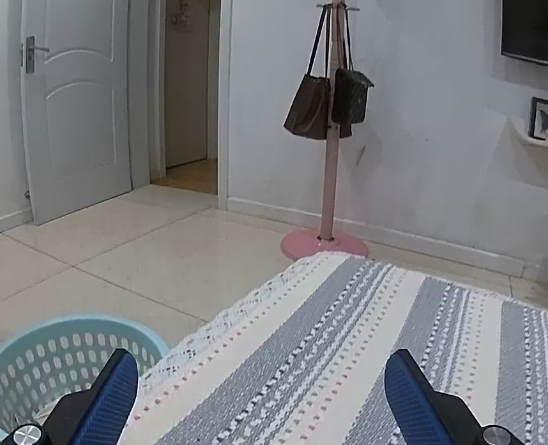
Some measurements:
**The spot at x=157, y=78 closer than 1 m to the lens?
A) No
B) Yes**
A

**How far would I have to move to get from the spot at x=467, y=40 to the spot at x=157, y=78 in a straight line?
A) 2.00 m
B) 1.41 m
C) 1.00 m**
A

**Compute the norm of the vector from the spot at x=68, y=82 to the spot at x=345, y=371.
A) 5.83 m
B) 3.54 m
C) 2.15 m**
C

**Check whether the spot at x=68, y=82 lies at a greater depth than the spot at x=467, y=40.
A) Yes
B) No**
A

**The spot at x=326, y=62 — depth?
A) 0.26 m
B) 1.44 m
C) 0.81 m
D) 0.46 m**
B

